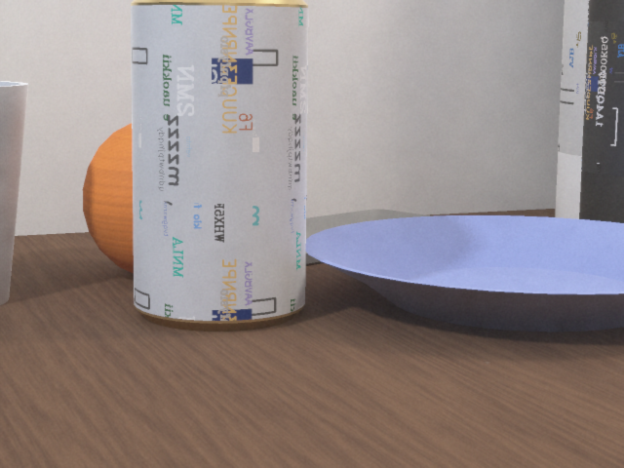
Give me the depth of the spot at (520, 162).
=> 769mm
closest to cam between the spot at (605, 326) and the plate near (487, 265)?
=> the spot at (605, 326)
Depth ordering question: the spot at (410, 294) in front of the spot at (44, 63) relative to the camera? (Y/N)
=> Y
